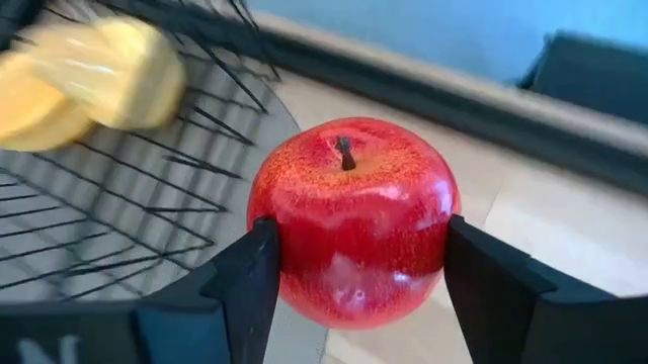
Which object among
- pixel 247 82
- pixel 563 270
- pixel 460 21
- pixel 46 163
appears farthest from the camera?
pixel 46 163

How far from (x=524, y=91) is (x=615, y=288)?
0.373 feet

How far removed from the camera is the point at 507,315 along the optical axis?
0.07m

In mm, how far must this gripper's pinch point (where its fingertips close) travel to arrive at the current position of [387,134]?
36

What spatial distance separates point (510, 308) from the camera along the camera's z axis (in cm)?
6.5

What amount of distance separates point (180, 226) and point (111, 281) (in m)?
0.07

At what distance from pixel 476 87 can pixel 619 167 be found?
0.08 m

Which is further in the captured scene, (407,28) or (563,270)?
(407,28)

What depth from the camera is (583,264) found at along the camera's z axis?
170 millimetres

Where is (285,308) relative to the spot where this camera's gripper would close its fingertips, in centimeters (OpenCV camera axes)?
(-3.5, 6.3, 10.2)

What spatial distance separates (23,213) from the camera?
28.8 centimetres

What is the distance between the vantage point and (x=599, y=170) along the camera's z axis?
170 mm

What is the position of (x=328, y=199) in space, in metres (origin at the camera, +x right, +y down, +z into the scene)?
(0.001, 0.005, 0.091)

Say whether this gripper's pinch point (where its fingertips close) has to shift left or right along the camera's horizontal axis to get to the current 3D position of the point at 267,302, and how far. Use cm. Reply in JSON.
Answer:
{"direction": "left", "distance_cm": 2.5}

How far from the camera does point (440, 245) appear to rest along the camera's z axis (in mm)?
94

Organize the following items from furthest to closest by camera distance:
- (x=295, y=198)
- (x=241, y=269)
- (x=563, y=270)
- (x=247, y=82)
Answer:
(x=247, y=82) → (x=563, y=270) → (x=295, y=198) → (x=241, y=269)

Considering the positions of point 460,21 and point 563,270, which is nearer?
point 563,270

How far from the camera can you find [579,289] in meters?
0.06

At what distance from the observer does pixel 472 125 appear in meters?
0.19

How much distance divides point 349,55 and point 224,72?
102 mm

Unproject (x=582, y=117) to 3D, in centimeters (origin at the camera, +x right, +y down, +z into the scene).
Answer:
(14.2, -3.5, 17.7)

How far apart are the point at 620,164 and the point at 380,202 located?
0.16 metres

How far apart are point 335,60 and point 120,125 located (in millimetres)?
158

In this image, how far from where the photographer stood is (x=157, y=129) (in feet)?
0.86

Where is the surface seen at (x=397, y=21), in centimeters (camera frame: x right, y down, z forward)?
(5.0, -10.8, 21.9)

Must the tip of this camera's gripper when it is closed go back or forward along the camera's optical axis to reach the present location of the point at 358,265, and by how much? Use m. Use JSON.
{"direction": "back", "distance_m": 0.021}

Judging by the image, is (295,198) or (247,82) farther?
(247,82)
